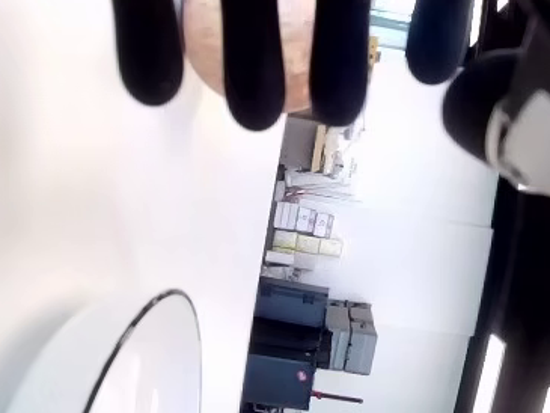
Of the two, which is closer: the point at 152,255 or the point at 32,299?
the point at 32,299

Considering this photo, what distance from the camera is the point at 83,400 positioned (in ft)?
0.433

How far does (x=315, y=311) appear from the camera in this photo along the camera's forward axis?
4.933m

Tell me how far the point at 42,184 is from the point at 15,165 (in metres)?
0.019

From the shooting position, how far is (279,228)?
18.341ft

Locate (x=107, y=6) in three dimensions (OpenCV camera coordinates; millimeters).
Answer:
(-55, -62, 190)

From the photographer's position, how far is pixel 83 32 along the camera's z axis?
0.178 metres

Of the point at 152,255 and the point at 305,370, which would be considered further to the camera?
the point at 305,370

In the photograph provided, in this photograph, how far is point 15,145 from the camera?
154 mm

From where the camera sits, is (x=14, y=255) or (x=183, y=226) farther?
(x=183, y=226)

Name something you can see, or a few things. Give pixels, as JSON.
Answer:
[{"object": "apple", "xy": [300, 12]}]

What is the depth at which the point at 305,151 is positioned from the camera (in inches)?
211.48

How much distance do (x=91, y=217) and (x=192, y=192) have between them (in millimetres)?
141

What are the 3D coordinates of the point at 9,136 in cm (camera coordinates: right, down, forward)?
(-6.9, -1.6, 15.0)

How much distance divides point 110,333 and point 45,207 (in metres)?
0.047

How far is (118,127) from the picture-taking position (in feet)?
0.735

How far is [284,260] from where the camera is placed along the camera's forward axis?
5593 mm

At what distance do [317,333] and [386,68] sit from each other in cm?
235.9
